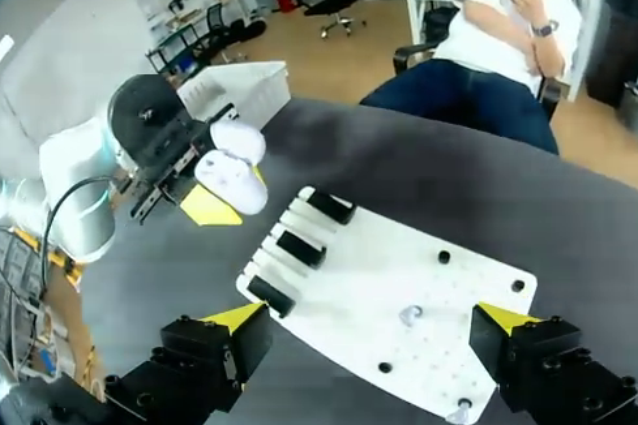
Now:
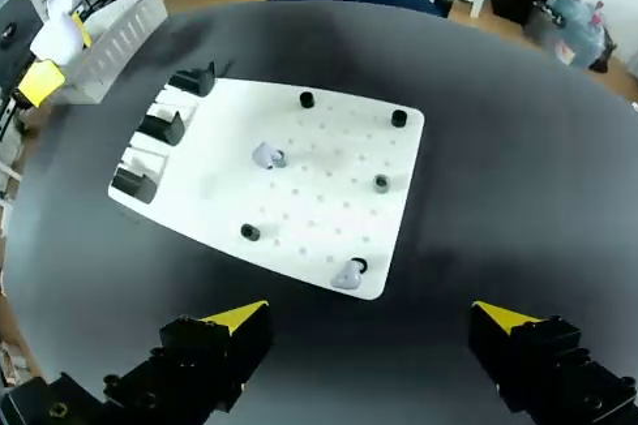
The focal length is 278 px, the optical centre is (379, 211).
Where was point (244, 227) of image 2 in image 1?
[382, 364]
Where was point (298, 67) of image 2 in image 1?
[430, 209]
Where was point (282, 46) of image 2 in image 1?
[417, 182]
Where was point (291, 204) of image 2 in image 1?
[422, 349]
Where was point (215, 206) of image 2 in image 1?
[355, 337]
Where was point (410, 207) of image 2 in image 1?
hidden
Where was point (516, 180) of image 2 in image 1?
[596, 337]
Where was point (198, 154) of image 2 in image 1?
[341, 286]
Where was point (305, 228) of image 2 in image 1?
[431, 371]
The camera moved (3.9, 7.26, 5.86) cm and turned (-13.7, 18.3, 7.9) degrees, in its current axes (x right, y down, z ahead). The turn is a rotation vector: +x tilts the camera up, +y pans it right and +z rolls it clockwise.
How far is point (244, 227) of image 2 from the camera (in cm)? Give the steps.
Match in image 1: (382, 364)
Lens distortion: too large to triangulate
Depth by eye ≈ 17.6 cm
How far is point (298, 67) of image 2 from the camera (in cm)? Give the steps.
Match in image 1: (430, 209)
Lens distortion: too large to triangulate
Depth by eye ≈ 24.5 cm
